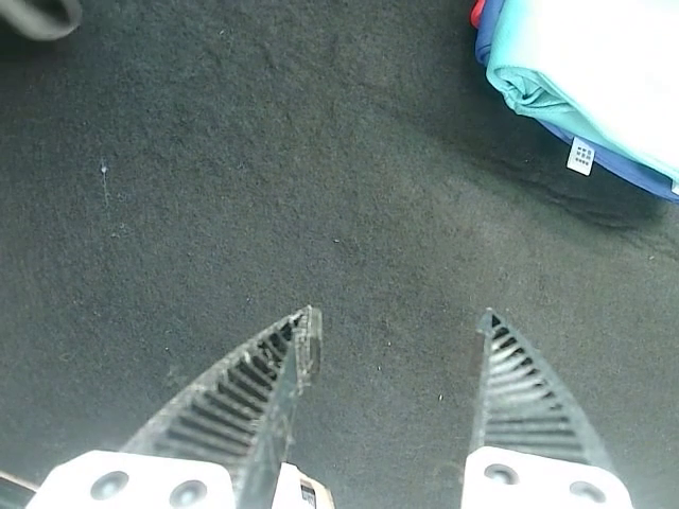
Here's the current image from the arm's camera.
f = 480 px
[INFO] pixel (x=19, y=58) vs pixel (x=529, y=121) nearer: pixel (x=19, y=58)
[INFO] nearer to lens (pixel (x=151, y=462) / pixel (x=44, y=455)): pixel (x=151, y=462)
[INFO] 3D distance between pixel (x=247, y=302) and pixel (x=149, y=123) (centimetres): 11.0
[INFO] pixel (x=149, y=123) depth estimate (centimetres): 25.9
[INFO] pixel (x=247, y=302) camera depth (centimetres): 26.0
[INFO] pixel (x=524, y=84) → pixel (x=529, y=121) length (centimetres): 4.9
